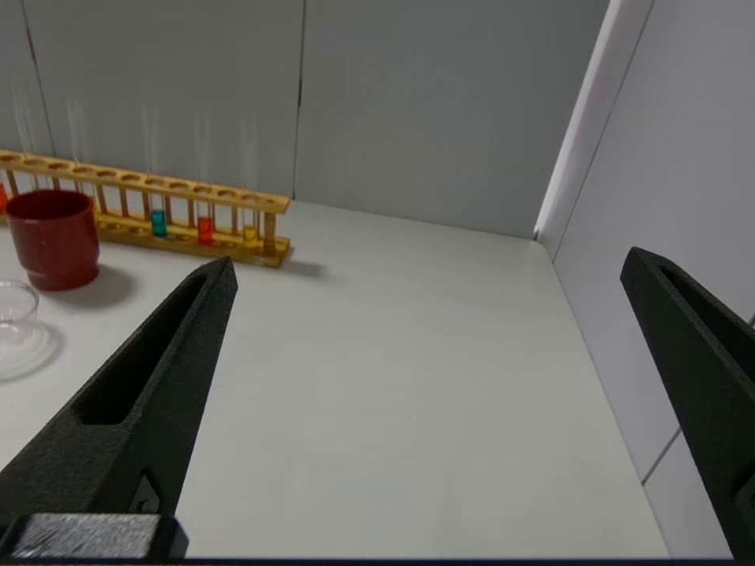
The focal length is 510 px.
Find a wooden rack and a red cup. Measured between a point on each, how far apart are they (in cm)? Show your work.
Wooden rack: pixel (101, 181), depth ≈ 60.8 cm
Red cup: pixel (52, 225), depth ≈ 50.8 cm
Gap across the image ≈ 6.5 cm
Depth gap = 60.8 − 50.8 = 10.0 cm
Total distance = √(gap across the image² + depth gap²) = √(6.5² + 10.0²) = 11.9 cm
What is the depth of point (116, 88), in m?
0.767
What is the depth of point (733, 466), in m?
0.085
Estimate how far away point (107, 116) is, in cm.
79.2
